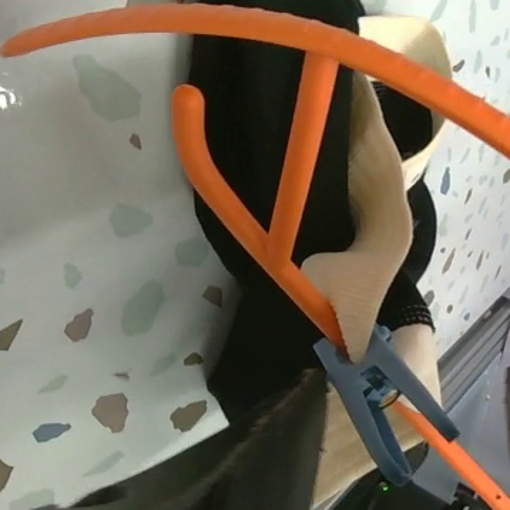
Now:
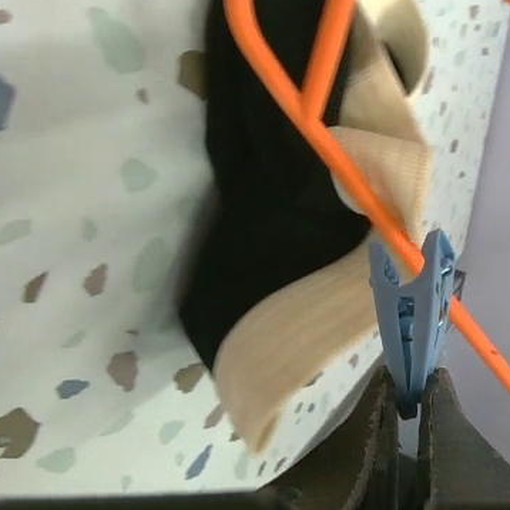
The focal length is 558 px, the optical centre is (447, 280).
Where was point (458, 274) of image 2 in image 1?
[507, 303]
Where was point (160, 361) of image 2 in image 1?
[154, 401]
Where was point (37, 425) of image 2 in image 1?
[10, 468]
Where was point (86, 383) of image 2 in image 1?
[67, 426]
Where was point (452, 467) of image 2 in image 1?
on the gripper
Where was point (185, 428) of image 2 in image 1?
hidden
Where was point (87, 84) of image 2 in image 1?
[70, 132]
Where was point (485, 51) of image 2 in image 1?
out of view
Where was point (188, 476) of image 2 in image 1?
out of view
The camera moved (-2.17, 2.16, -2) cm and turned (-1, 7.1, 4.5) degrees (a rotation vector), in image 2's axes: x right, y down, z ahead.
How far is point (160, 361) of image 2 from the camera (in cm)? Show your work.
Match in image 1: (154, 401)
Lens distortion: small
Without the rotation = (154, 401) rotated by (1, -7.1, -4.5) degrees = (72, 427)
Disparity in x = 72 - 160 = -88 px
Pixels from centre = 72 - 447 = -375 px
Depth = (focal length * move right - pixels from centre * move ahead) / disparity = (558 * (-2.17) - (-375) * (-2)) / (-88) = (-1210.86 - 750) / (-88) = -1960.86 / (-88) = 22.3 cm
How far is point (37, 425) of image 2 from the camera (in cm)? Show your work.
Match in image 1: (10, 468)
Lens distortion: too large to triangulate
Depth ≈ 17.6 cm
